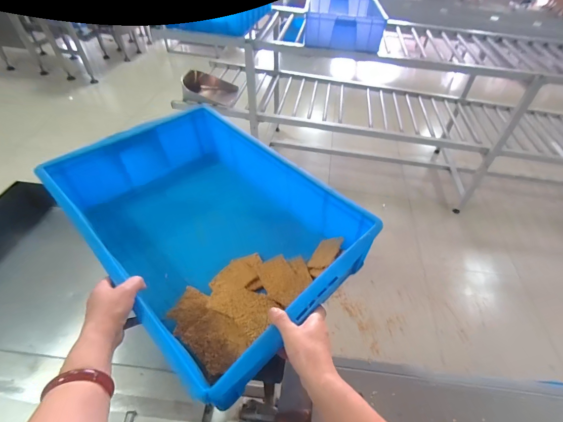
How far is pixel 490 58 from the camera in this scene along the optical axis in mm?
1592

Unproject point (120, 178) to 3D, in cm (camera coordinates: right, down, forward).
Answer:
(-40.7, -8.2, 79.3)

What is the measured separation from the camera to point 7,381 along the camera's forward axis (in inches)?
23.55

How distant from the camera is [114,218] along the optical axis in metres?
0.75

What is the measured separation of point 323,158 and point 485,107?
3.815 feet

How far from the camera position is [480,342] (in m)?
1.32

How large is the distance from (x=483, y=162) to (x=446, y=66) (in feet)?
2.22

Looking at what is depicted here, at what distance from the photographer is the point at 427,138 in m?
1.67

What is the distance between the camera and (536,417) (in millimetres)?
538

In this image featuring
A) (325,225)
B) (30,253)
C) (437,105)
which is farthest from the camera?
(437,105)

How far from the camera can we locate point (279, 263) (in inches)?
25.32

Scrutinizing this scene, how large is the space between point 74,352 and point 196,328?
0.20 meters

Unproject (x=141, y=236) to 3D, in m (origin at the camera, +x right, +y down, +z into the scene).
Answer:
(-0.336, 0.063, 0.747)

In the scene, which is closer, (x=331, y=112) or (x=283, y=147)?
(x=331, y=112)

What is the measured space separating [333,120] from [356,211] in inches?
52.07

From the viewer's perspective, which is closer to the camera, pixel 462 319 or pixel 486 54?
pixel 462 319

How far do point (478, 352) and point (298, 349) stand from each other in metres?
1.36

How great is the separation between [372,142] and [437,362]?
1.64 meters

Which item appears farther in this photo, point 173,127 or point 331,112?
point 331,112

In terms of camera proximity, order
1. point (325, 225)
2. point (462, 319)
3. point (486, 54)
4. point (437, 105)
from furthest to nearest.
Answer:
1. point (437, 105)
2. point (486, 54)
3. point (462, 319)
4. point (325, 225)

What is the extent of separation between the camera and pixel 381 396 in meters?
0.71

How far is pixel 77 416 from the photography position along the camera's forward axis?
1.060 ft

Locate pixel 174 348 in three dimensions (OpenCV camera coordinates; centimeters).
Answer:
(-14.9, 19.7, 42.8)
